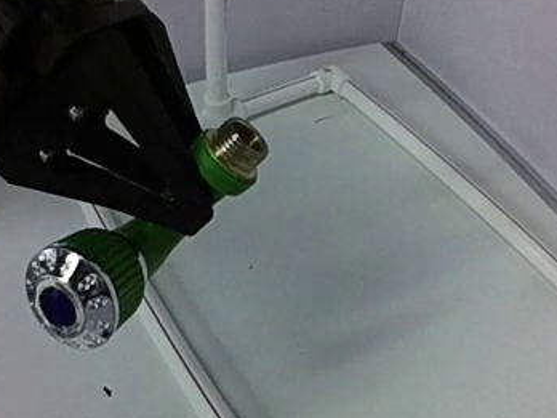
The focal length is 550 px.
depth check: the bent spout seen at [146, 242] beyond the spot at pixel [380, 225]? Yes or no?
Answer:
no
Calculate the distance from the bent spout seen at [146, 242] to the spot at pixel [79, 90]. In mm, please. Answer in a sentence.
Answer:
Between the bent spout seen at [146, 242] and the spot at pixel [79, 90], the distance is 72 millimeters.
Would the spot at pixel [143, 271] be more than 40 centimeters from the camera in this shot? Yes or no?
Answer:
no
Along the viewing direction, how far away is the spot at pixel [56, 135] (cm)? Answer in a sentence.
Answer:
The spot at pixel [56, 135] lies at roughly 18 centimeters from the camera.
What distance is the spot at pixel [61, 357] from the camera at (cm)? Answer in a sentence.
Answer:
The range from the camera to the spot at pixel [61, 357] is 48 centimeters.
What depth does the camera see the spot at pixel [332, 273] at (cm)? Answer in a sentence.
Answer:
In camera coordinates, the spot at pixel [332, 273] has a depth of 56 centimeters.
